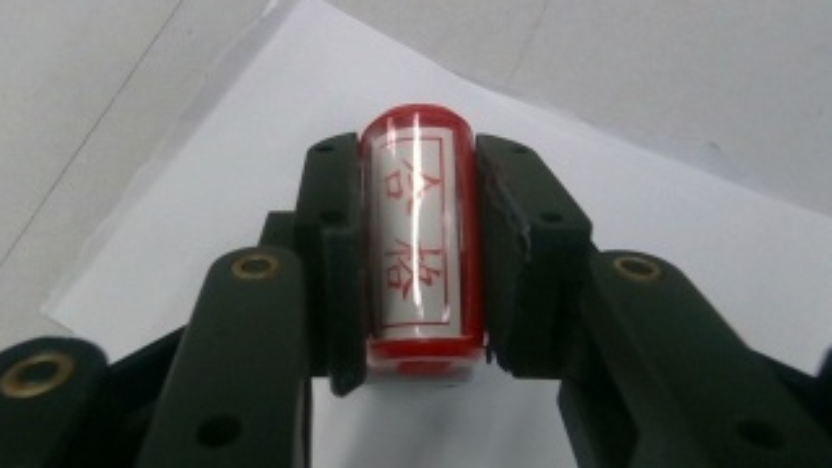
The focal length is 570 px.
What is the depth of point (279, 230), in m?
0.095
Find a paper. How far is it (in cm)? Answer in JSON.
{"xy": [443, 466], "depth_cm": 12.1}
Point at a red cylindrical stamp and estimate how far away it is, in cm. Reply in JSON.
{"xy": [417, 141], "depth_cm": 10.7}
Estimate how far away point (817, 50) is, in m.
0.148
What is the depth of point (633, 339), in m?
0.066
